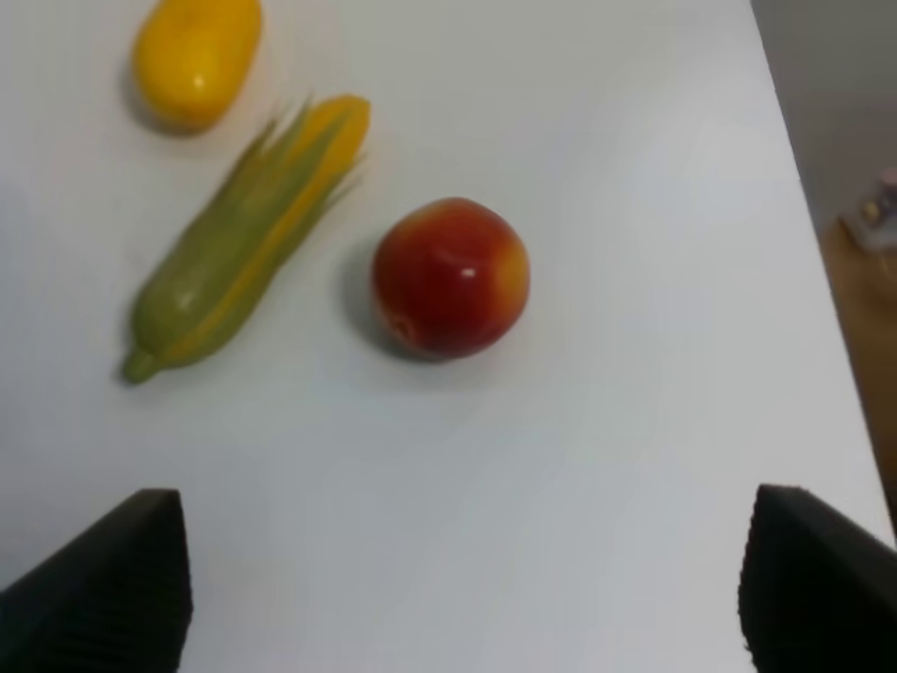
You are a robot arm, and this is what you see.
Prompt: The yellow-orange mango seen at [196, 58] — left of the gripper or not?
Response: Yes

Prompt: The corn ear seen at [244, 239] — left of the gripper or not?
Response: Yes

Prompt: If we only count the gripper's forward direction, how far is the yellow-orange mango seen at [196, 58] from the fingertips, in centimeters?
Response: About 38.6 centimeters

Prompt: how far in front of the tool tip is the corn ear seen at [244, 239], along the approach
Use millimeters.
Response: About 314 millimeters

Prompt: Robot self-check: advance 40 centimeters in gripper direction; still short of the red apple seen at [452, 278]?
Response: No

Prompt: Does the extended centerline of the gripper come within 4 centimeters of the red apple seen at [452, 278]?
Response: No

